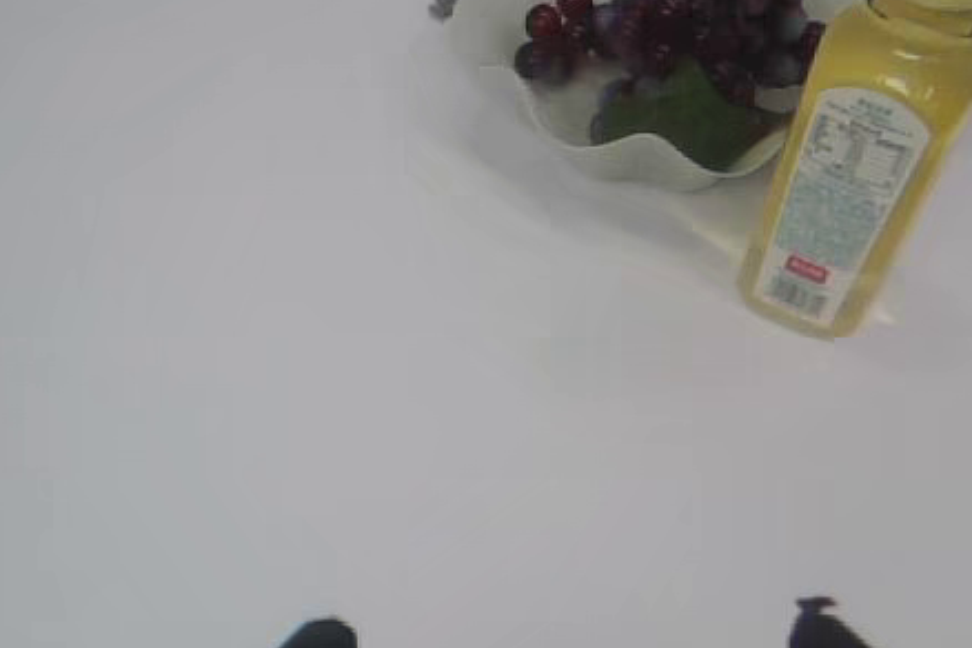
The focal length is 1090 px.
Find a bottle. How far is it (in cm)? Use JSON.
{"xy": [902, 65], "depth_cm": 38.3}
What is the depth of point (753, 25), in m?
0.506
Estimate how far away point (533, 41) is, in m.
0.550
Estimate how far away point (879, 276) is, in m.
0.456
